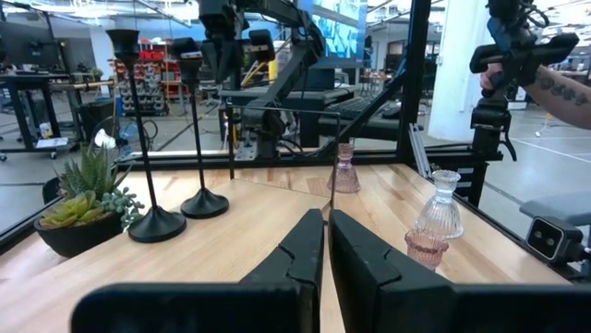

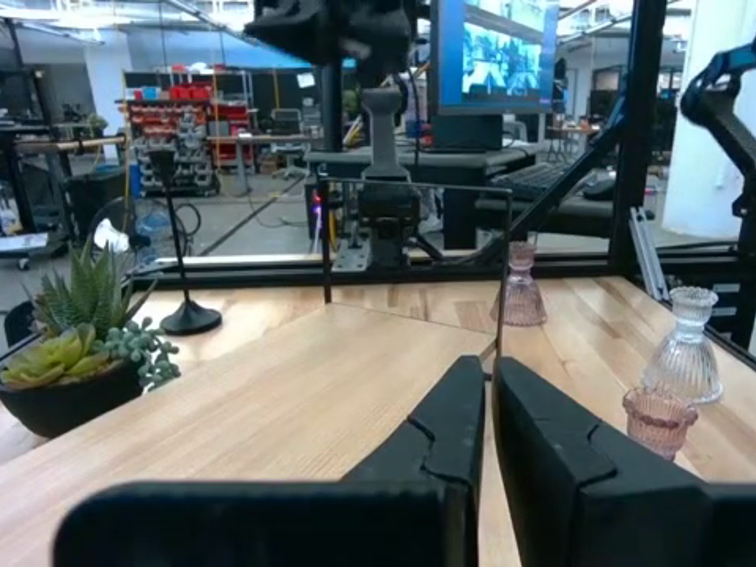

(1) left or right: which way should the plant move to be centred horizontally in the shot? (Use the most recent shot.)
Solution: Right
